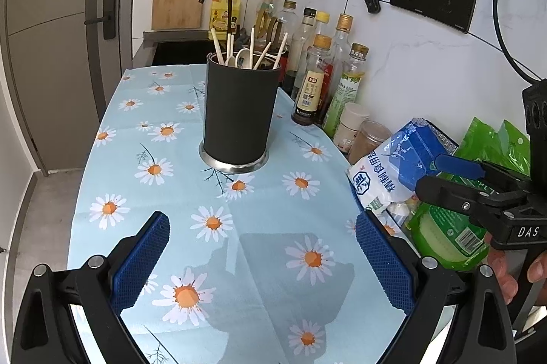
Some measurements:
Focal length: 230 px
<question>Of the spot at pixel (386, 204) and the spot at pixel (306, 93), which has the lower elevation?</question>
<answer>spot at pixel (386, 204)</answer>
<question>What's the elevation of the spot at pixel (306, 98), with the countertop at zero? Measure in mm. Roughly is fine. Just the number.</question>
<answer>65</answer>
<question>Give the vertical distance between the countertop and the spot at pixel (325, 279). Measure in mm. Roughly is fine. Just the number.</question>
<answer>0</answer>
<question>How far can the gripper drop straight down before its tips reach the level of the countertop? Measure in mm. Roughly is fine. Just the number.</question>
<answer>150</answer>
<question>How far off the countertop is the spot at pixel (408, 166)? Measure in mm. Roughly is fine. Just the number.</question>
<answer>88</answer>
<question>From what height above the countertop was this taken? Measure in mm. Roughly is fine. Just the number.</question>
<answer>256</answer>
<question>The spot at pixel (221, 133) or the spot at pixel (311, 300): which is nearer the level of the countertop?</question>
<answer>spot at pixel (311, 300)</answer>
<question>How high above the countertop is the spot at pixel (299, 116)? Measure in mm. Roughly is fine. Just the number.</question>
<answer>18</answer>
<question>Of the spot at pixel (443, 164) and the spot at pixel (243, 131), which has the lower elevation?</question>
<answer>spot at pixel (243, 131)</answer>
